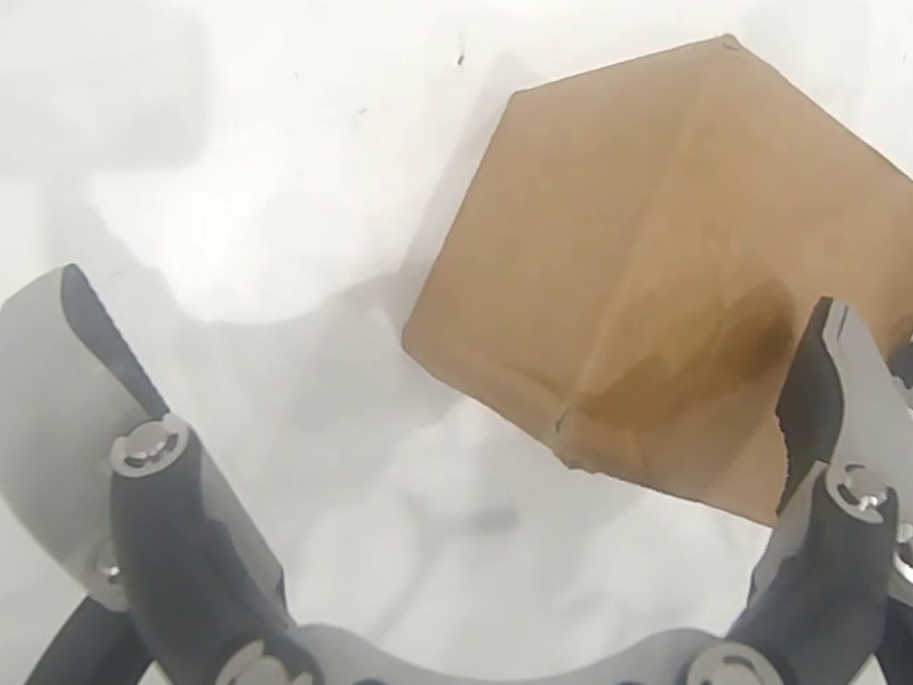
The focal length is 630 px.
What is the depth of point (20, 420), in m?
0.08
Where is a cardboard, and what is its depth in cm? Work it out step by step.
Location: (654, 225)
Opposite edges: (556, 452), (795, 89)
Apparent size = √((795 − 556)² + (452 − 89)²) = 435 px
True size ≈ 8.4 cm
Depth = focal length × true size ÷ apparent size = 630 × 8.4 ÷ 435 = 12.2 cm
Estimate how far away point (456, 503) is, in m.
0.19
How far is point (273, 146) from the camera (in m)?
0.15
